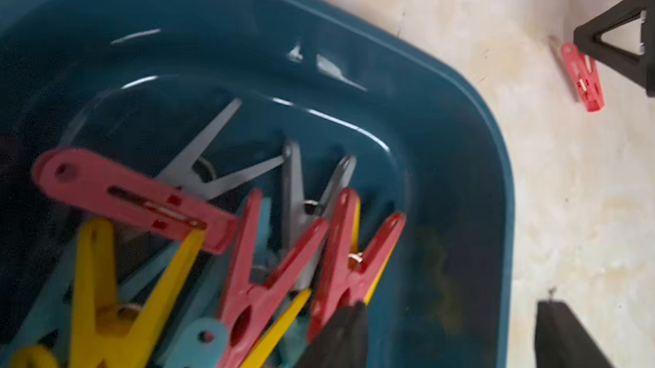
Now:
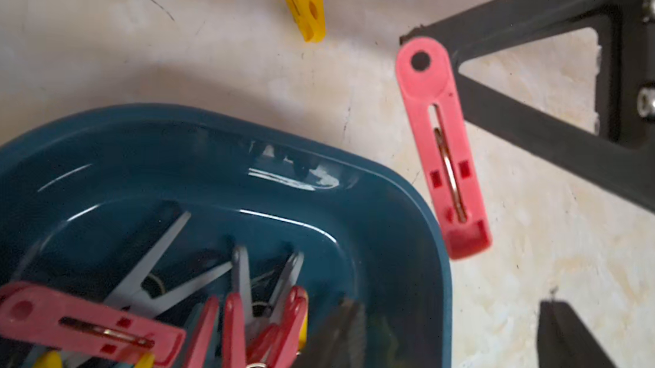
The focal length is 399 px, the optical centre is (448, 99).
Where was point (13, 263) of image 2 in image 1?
[61, 128]
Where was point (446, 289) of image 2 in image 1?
[510, 205]
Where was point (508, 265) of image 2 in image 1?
[557, 197]
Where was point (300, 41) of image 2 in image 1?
out of view
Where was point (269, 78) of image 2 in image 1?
out of view
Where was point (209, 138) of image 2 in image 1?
[263, 9]
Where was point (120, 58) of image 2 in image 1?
out of view
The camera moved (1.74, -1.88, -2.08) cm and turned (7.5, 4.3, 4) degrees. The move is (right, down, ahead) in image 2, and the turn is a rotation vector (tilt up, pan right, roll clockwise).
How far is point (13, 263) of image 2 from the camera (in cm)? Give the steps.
In image 1: (61, 128)
Lens distortion: small, but non-square pixels can throw off triangulation
Estimated depth ≈ 13.4 cm
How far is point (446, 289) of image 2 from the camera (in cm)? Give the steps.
In image 1: (510, 205)
Lens distortion: small, but non-square pixels can throw off triangulation
Estimated depth ≈ 17.8 cm
